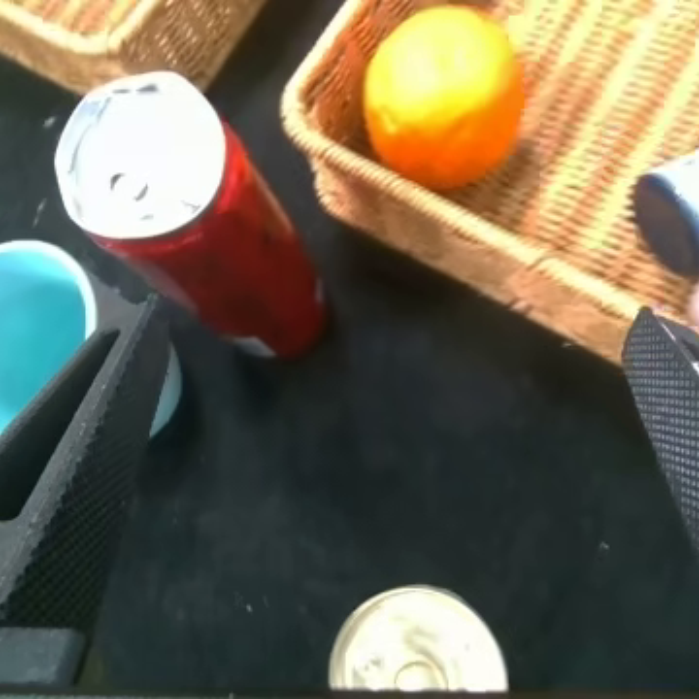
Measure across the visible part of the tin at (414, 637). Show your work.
Physical size ≈ 6.0 cm
Opposite edges: (337, 637), (496, 639)
Size in pixels = √((496 - 337)² + (639 - 637)²) = 159 px
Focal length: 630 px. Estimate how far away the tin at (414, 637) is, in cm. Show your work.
Depth = focal length × physical size / size in pixels = 630 × 6.0 / 159 = 23.8 cm
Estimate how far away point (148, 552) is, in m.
0.30
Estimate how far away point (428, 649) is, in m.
0.24
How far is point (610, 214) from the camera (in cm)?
29.9
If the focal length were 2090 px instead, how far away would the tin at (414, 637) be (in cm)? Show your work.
Depth = focal length × physical size / size in pixels = 2090 × 6.0 / 159 = 78.9 cm
